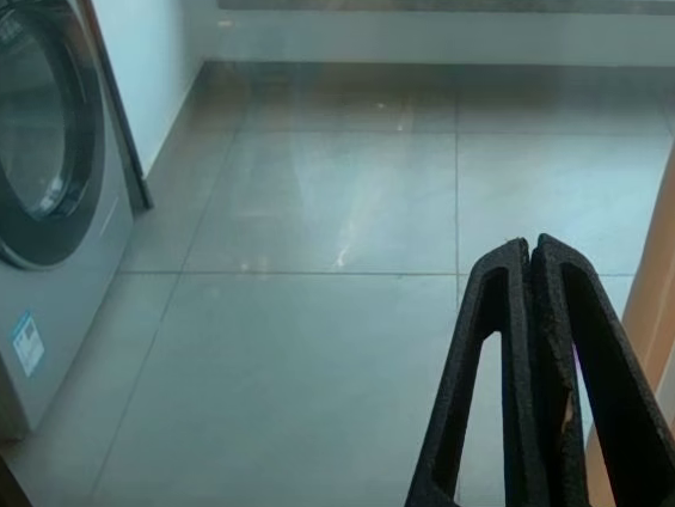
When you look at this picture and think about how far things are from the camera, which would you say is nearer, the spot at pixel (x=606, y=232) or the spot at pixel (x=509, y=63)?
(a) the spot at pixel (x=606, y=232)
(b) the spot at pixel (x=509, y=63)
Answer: (a)
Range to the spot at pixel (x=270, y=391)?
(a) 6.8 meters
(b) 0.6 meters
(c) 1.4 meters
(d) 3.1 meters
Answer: (c)
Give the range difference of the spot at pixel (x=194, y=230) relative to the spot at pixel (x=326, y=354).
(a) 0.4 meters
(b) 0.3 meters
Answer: (b)
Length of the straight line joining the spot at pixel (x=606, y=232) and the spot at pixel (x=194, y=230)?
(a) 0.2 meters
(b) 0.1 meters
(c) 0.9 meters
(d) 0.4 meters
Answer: (c)
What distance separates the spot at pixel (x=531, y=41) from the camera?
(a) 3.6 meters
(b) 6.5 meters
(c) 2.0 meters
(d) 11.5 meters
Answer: (c)
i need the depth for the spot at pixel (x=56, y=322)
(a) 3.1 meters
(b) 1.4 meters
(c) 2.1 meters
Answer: (b)
